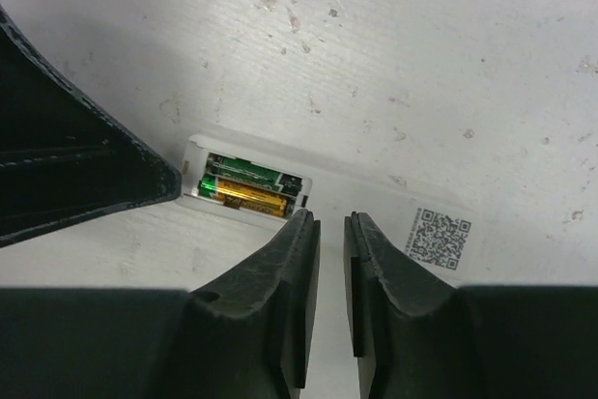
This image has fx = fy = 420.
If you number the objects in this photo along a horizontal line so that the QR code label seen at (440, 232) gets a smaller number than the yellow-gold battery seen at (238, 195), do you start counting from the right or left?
right
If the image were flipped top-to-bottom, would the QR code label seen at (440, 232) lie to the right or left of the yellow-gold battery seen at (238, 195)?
right
